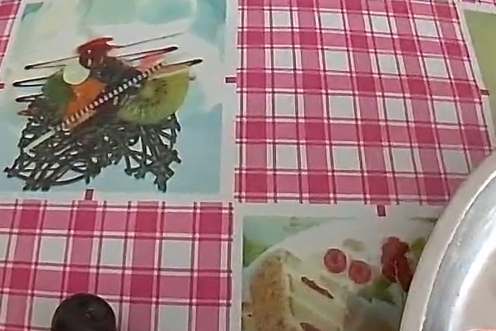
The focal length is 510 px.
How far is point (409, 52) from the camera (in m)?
0.243
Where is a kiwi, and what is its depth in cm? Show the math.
Position in the image: (158, 98)
Opposite edges: (132, 123), (186, 72)
Span in the image = sqrt((186 - 132)^2 + (123 - 72)^2) = 74 px
True span ≈ 3.6 cm
Distance from the camera = focal length * true span / span in the image = 510 * 3.6 / 74 = 24.8 cm
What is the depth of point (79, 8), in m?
0.257
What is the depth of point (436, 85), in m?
0.235
